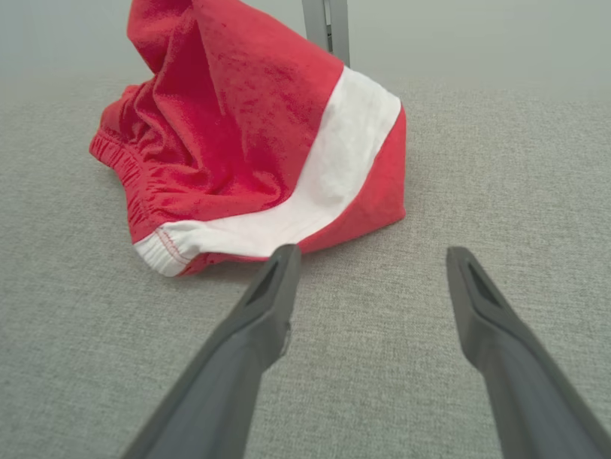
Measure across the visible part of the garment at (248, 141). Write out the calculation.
Actual size ≈ 12.8 cm
Edge pixels: (178, 274), (303, 38)
Size in the image = √((303 − 178)² + (274 − 38)²) = 267 px
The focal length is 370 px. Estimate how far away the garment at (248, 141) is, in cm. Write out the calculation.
Distance = focal length × actual size / size in the image = 370 × 12.8 / 267 = 17.7 cm
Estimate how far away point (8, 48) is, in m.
0.773
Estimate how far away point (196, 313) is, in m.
0.175
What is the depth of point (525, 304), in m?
0.171
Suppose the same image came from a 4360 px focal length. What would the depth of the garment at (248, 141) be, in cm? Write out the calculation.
Distance = focal length × actual size / size in the image = 4360 × 12.8 / 267 = 209.0 cm
